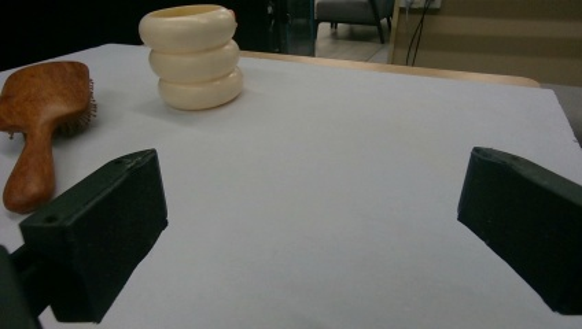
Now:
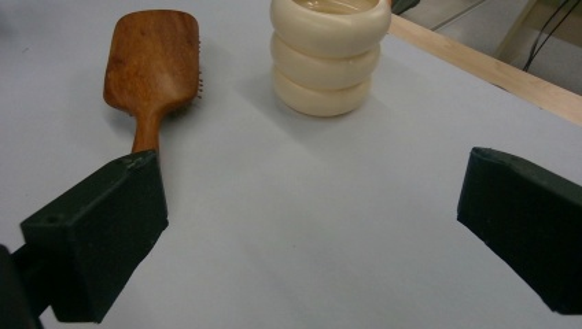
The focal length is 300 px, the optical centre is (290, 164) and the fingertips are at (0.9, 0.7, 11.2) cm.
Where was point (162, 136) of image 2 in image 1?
[55, 149]
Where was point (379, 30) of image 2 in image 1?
[228, 27]
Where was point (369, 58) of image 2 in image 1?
[229, 50]
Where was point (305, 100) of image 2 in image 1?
[189, 97]
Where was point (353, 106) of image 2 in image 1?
[231, 95]
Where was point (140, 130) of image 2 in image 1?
[30, 136]
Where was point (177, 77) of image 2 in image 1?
[67, 97]
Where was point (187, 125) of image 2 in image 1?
[83, 139]
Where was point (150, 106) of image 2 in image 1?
[40, 118]
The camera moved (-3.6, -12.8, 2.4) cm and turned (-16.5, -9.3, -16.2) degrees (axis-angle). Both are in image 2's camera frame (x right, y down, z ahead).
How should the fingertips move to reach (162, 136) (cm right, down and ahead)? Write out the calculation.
Match in image 1: (55, 149)
Lens distortion: small
Without the rotation = (55, 149) rotated by (16.5, 9.3, 16.2) degrees = (134, 7)
Parallax in y = 7 - 136 = -129 px
Pixels from centre = 7 - 164 = -157 px
Depth = (focal length * move down - pixels from centre * move ahead) / parallax = (300 * (-12.8) - (-157) * 2.4) / (-129) = (-3840 - (-376.8)) / (-129) = -3463.2 / (-129) = 26.8 cm
Right of the camera = (x - centre x) * depth / focal length = (162 - 290) * 26.8 / 300 = -11.4 cm
Down from the camera = (y - centre y) * depth / focal length = (136 - 164) * 26.8 / 300 = -2.5 cm
From the fingertips = (right, down, depth) - fingertips = (-11.4, -2.5, 26.8) - (0.9, 0.7, 11.2) = (-12.3, -3.2, 15.6) cm
Between the fingers? no
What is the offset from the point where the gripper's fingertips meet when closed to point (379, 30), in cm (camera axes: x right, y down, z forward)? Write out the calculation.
Match in image 1: (228, 27)
Lens distortion: small
Without the rotation = (228, 27) rotated by (16.5, 9.3, 16.2) degrees = (332, -102)
Parallax in y = -102 - 30 = -132 px
Pixels from centre = -102 - 164 = -266 px
Depth = (focal length * move down - pixels from centre * move ahead) / parallax = (300 * (-12.8) - (-266) * 2.4) / (-132) = (-3840 - (-638.4)) / (-132) = -3201.6 / (-132) = 24.3 cm
Right of the camera ≈ 7.3 cm
Down from the camera ≈ -10.9 cm
From the fingertips = (right, down, depth) - fingertips = (7.3, -10.9, 24.3) - (0.9, 0.7, 11.2) = (6.4, -11.6, 13.1) cm
Between the fingers? no
